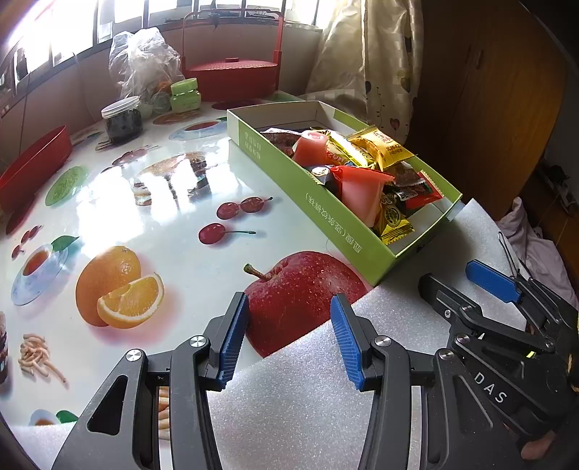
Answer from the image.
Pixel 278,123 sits 278 mm from the camera.
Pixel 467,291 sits 138 mm from the camera.
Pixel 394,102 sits 535 mm from the camera.
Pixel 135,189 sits 181 mm from the camera.
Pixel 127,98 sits 241 mm from the camera.
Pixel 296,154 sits 188 mm from the camera.
